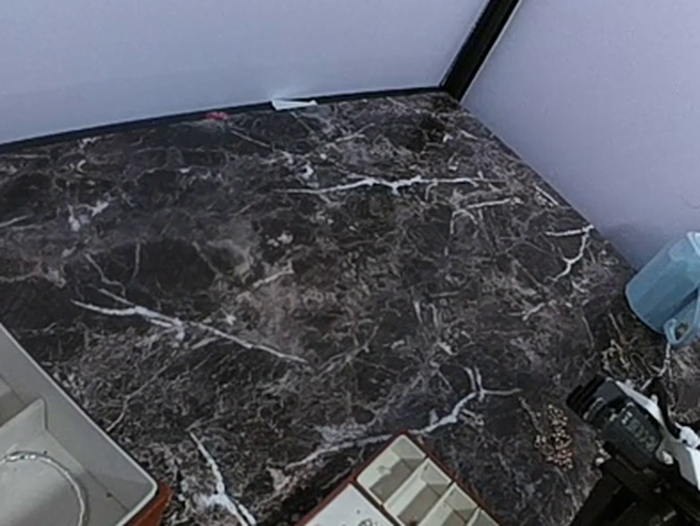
As seen in the photo, which lies farther from the camera: the surface at (x=576, y=221) or the surface at (x=296, y=49)? -> surface at (x=576, y=221)
distance the surface at (x=296, y=49) and the surface at (x=675, y=15)
I need it in m. A rough figure will do. -> 0.50
Work out how far the surface at (x=503, y=359) is from the surface at (x=189, y=191). I need it in m. A rough figure will do. -> 0.31
distance the surface at (x=674, y=446) and the surface at (x=271, y=416)
I need it in m. A rough figure will do. -> 0.25
Determine whether the surface at (x=675, y=15) or the surface at (x=503, y=359) is closer to the camera. -> surface at (x=503, y=359)
